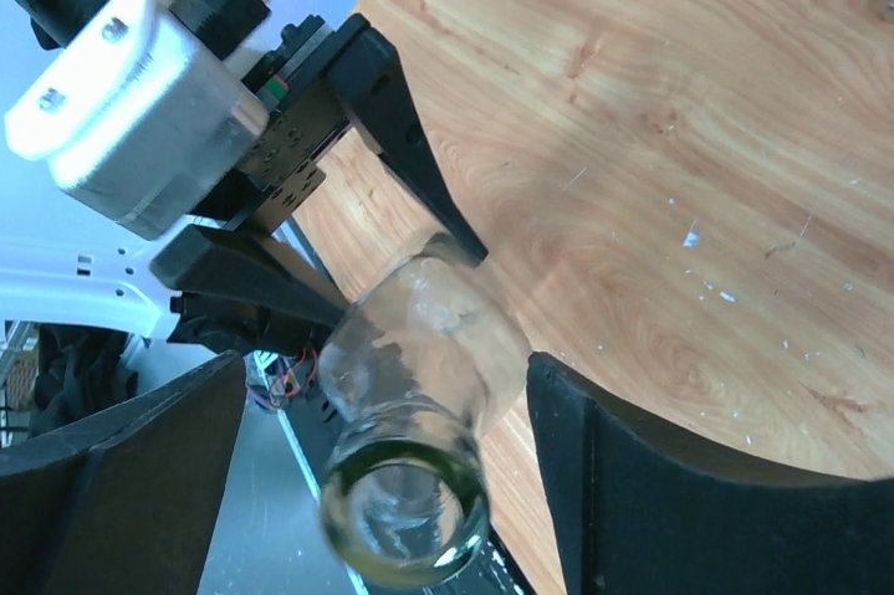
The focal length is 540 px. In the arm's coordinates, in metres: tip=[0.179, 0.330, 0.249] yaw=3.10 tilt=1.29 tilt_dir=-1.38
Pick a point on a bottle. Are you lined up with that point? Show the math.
Bottle: at (409, 437)
Going straight down, the gripper lands at: (641, 430)
Gap right in the image ≈ 0.031 m (measured in the arm's xy plane; from this camera angle, the point appears left of the landing spot)
Gap up in the image ≈ -0.024 m
Image right, in the arm's axes = (cos(yaw), sin(yaw)) = (cos(3.10), sin(3.10)) = (-0.999, 0.042)
Image up, in the arm's axes = (-sin(yaw), cos(yaw)) = (-0.042, -0.999)
Move = gap right × image right + gap up × image up = 0.031 × (-0.999, 0.042) + (-0.024) × (-0.042, -0.999) = (-0.030, 0.025) m
Target = tip + move = (0.179, 0.330) + (-0.030, 0.025) = (0.149, 0.355) m
Length of the move = √((-0.030)² + 0.025²) = 0.039 m
Lined up (within 0.02 m)? 0.039 ≥ 0.02, so no
